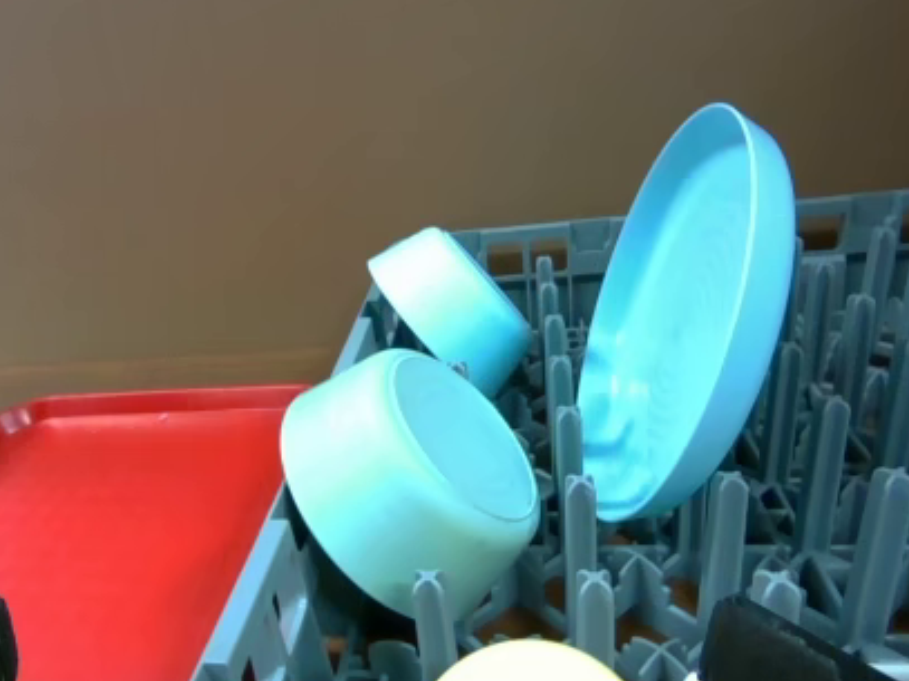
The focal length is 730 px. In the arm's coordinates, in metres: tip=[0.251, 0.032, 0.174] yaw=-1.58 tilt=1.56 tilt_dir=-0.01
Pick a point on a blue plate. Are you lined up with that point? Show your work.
Blue plate: pixel (691, 309)
Spot straight below the gripper: below the image
Gap right in the image ≈ 0.146 m
Gap up in the image ≈ 0.249 m
Image right, in the arm's axes = (cos(yaw), sin(yaw)) = (cos(-1.58), sin(-1.58)) = (-0.009, -1.000)
Image up, in the arm's axes = (-sin(yaw), cos(yaw)) = (1.000, -0.009)
Move = gap right × image right + gap up × image up = 0.146 × (-0.009, -1.000) + 0.249 × (1.000, -0.009) = (0.248, -0.148) m
Goal = tip + move = (0.251, 0.032) + (0.248, -0.148) = (0.499, -0.116) m
Length of the move = √(0.248² + (-0.148)²) = 0.289 m
Lined up (within 0.02 m)? 0.289 ≥ 0.02, so no
